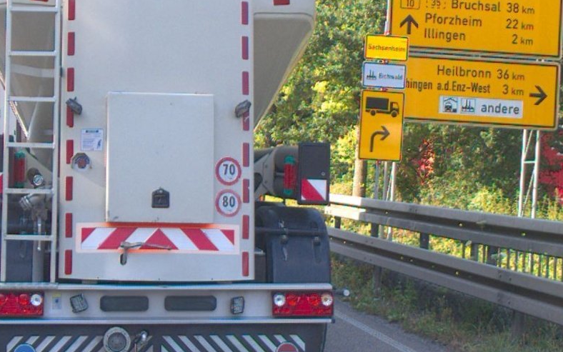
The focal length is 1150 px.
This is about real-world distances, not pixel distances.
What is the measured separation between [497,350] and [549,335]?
446mm

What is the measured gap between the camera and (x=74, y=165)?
7788mm

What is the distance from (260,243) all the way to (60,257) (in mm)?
1375

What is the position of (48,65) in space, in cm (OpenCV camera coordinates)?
(-171, -77, 835)

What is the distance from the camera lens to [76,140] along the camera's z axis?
7.78 meters

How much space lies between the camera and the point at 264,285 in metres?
7.83

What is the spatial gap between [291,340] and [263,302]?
314 millimetres

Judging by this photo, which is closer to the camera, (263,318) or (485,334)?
(263,318)

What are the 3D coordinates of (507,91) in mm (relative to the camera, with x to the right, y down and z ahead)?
(3471, -1253, 18205)

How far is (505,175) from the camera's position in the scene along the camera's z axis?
2382cm

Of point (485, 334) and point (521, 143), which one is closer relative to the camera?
point (485, 334)

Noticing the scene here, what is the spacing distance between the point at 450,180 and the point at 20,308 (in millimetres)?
21542

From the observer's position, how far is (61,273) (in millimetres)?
7697

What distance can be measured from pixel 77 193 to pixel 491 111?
11424 mm

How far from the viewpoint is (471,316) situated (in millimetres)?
11234

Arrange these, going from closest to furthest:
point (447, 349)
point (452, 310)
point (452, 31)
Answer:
1. point (447, 349)
2. point (452, 310)
3. point (452, 31)

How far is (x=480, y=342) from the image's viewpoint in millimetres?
10294

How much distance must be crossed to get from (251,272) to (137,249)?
790mm

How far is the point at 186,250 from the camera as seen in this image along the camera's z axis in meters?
7.75

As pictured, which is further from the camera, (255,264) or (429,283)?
(429,283)

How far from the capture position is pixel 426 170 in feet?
107

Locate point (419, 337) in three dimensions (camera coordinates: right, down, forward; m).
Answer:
(1.27, 1.43, 10.93)

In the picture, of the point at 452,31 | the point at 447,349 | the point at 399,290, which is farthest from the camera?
the point at 452,31
